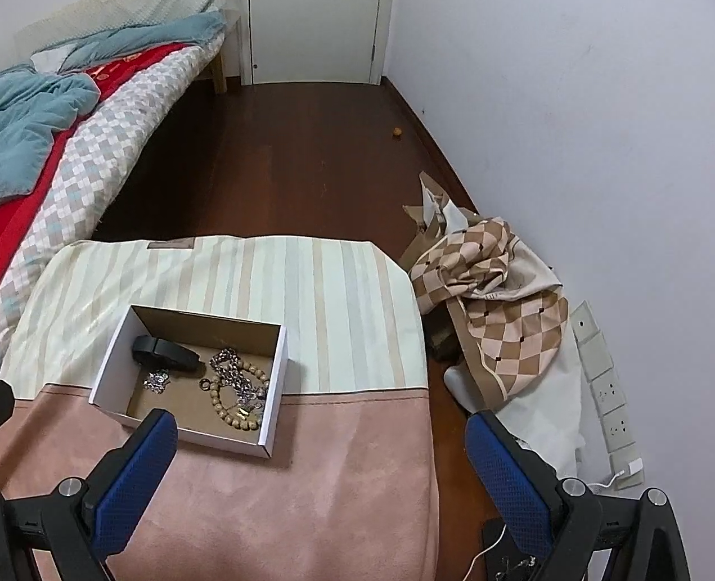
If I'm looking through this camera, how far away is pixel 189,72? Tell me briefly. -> Relative to the camera, pixel 189,72 sits at a depth of 103.8 centimetres.
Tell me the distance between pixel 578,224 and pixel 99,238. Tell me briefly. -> In the real scene, pixel 578,224 and pixel 99,238 are separated by 150.8 centimetres, point to point.
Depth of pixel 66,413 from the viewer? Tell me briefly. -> From where the picture was taken, pixel 66,413 is about 28.1 centimetres away.
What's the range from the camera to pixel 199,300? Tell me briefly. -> Seen from the camera, pixel 199,300 lies at a depth of 40.6 centimetres.
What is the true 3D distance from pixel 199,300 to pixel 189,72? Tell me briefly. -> The distance of pixel 199,300 from pixel 189,72 is about 116.1 centimetres.
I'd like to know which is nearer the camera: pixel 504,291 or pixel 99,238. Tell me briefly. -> Measured from the camera, the closer of pixel 504,291 and pixel 99,238 is pixel 504,291.
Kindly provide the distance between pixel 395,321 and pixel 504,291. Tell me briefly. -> Going straight from pixel 395,321 to pixel 504,291 covers 44.8 centimetres.
